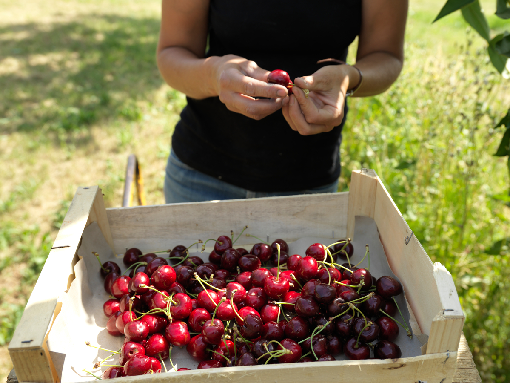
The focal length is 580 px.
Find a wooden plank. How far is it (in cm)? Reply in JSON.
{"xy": [229, 219], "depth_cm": 82.6}
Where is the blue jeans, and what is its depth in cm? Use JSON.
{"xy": [213, 186], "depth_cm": 97.1}
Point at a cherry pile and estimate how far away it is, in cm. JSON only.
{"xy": [247, 306], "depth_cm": 71.9}
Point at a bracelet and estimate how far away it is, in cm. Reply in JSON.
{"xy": [343, 63], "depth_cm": 88.6}
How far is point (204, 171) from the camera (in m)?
0.964
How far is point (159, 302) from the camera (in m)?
0.706
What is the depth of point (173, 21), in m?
0.908
